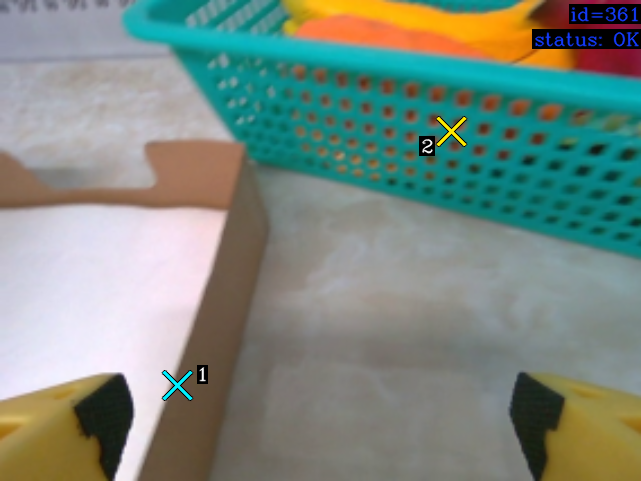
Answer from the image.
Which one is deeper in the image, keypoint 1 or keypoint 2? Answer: keypoint 2
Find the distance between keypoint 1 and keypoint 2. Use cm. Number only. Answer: 15.0
